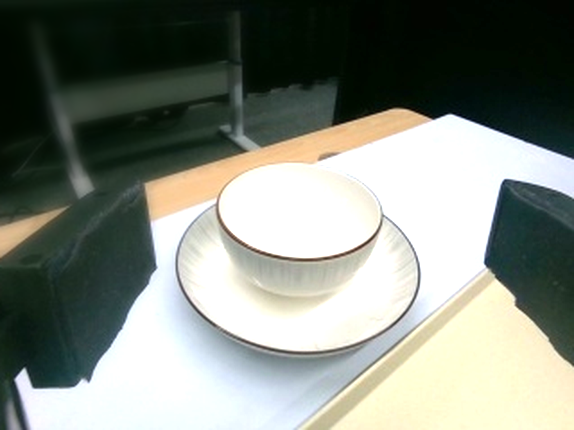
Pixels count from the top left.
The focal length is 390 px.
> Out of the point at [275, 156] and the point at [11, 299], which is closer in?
point at [11, 299]
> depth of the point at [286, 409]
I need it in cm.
23
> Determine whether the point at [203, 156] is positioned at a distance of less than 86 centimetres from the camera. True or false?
False.
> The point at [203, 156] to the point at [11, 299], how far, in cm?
188
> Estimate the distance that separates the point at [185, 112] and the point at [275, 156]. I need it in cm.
196
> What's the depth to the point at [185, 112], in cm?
232
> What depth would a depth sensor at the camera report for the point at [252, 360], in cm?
25
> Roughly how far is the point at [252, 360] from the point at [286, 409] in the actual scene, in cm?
4
